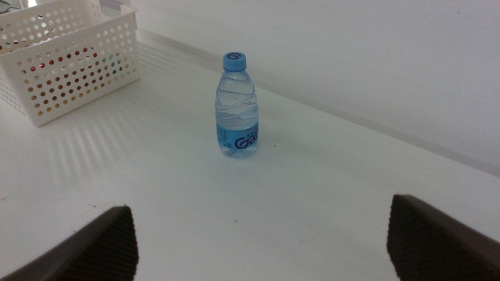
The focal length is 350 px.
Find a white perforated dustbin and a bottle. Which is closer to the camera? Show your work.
White perforated dustbin: at (70, 63), depth ≈ 62.6 cm
Bottle: at (237, 109), depth ≈ 51.1 cm
Depths: 51.1 < 62.6
Closer: bottle
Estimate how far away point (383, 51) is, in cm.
60.1
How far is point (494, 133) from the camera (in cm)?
55.8
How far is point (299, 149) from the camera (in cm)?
58.9
